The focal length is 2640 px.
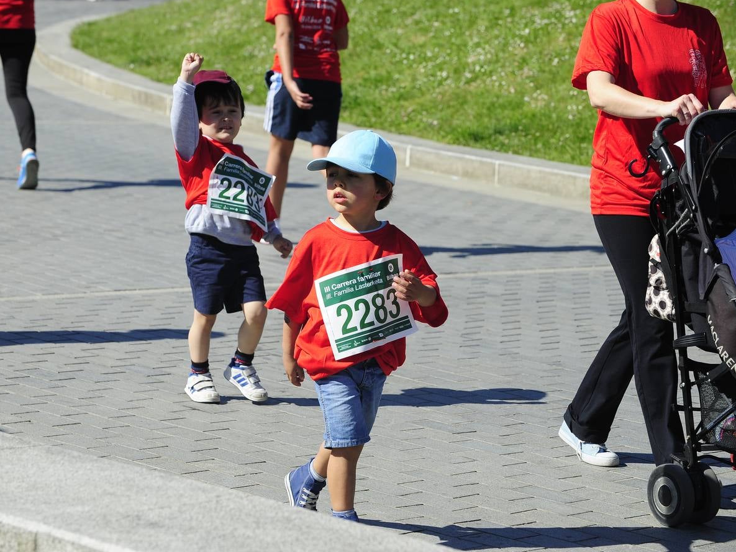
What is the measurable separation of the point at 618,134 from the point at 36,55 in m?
36.0

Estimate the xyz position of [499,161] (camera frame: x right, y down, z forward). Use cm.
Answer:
(127, -110, 2546)

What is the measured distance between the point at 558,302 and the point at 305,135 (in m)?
2.66

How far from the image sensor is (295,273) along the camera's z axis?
27.4 ft

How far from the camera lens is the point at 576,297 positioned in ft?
54.3

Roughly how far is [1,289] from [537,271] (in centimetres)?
417

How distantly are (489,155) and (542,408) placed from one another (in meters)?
14.6

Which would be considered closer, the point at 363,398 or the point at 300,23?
the point at 363,398

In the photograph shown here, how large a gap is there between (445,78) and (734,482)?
73.8 feet

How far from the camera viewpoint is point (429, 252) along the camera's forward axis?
61.8 feet

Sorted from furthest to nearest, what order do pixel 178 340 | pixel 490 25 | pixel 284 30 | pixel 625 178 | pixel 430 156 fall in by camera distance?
pixel 490 25 > pixel 430 156 > pixel 284 30 > pixel 178 340 > pixel 625 178

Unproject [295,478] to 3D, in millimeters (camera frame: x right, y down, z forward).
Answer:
(-238, 668, 8702)

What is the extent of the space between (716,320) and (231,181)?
3.60 meters

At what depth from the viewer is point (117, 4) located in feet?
241

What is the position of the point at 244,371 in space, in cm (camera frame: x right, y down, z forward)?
(-55, 43, 1172)

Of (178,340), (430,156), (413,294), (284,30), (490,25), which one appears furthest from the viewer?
(490,25)

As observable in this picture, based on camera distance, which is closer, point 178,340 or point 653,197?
point 653,197

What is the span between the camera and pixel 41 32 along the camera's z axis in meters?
50.4

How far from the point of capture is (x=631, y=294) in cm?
951

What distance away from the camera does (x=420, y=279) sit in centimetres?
823

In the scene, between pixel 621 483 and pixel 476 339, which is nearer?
pixel 621 483

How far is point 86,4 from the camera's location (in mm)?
71649

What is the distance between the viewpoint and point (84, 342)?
525 inches
